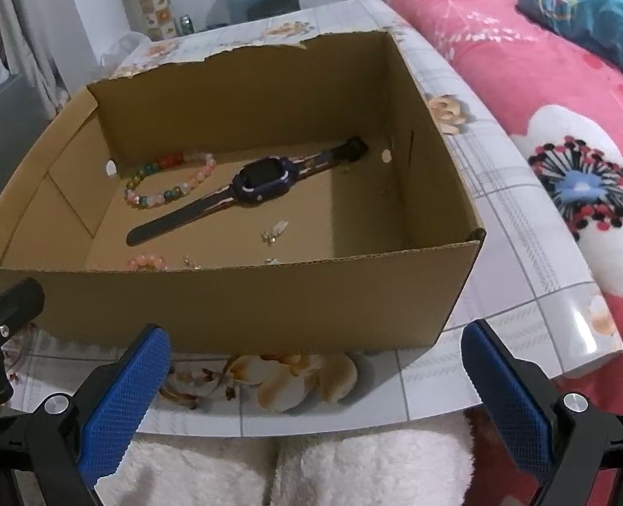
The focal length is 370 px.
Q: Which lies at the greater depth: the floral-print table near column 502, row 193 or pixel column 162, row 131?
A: pixel column 162, row 131
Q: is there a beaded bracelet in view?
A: yes, a multicolored one
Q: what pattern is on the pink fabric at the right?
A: large white flower print
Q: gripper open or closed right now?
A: open
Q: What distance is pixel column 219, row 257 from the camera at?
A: roughly 27.2 cm
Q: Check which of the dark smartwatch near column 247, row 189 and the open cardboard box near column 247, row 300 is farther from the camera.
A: the dark smartwatch
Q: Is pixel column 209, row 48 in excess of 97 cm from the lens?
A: no
